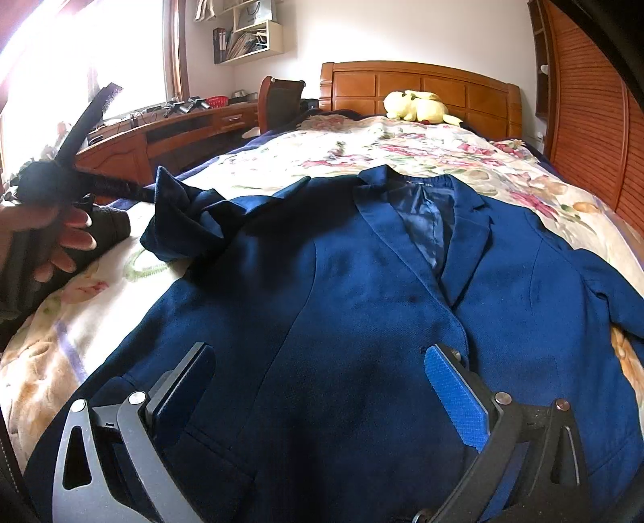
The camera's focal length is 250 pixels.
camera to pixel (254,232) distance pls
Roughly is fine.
about 252 mm
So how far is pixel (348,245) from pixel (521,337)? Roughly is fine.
about 178 mm
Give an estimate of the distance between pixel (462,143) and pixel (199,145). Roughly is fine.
about 1470 mm
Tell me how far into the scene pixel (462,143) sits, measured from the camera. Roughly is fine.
about 831 mm
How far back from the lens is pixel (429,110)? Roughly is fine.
about 1145 mm
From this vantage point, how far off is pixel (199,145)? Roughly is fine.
about 1277 mm
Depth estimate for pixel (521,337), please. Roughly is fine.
about 140 mm
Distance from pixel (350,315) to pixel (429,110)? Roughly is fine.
about 1532 mm
